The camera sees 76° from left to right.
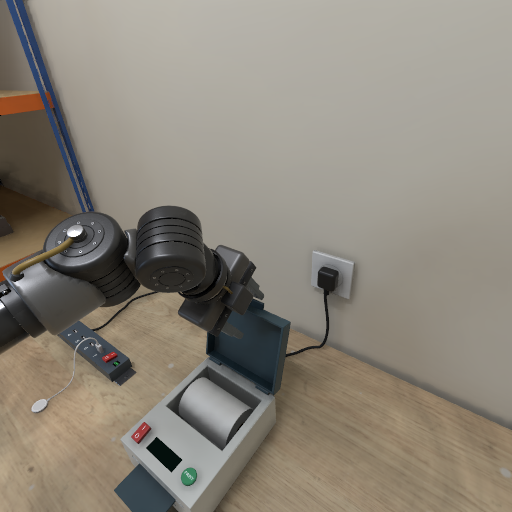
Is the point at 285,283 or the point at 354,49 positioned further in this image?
the point at 285,283

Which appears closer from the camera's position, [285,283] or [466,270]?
[466,270]

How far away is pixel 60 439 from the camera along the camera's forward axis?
0.564 metres

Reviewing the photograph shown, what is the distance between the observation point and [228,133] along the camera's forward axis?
0.628 metres

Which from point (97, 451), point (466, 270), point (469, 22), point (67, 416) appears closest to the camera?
point (469, 22)

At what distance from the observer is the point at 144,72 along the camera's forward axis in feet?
2.262

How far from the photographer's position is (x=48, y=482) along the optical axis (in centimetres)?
50.6

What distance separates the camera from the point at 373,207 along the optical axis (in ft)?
1.707

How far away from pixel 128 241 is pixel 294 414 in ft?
1.423

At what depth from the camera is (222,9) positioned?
0.522 metres

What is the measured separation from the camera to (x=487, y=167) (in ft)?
1.334

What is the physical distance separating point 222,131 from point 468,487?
0.708 m

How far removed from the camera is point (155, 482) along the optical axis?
453 mm

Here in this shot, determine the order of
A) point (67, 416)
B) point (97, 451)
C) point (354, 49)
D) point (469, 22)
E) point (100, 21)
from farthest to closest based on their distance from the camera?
point (100, 21) → point (67, 416) → point (97, 451) → point (354, 49) → point (469, 22)

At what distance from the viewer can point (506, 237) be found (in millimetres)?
429

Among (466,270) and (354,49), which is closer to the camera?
(354,49)

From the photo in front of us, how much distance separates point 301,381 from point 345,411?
0.315 feet

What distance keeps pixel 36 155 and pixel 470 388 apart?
4.921ft

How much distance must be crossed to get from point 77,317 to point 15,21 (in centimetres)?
91.9

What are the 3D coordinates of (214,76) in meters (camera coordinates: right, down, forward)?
(-0.075, -0.325, 0.589)

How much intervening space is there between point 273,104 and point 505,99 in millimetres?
317

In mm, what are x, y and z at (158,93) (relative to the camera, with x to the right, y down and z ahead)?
(-208, -347, 693)

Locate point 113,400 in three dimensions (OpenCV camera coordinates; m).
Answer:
(-0.273, 0.277, 0.623)
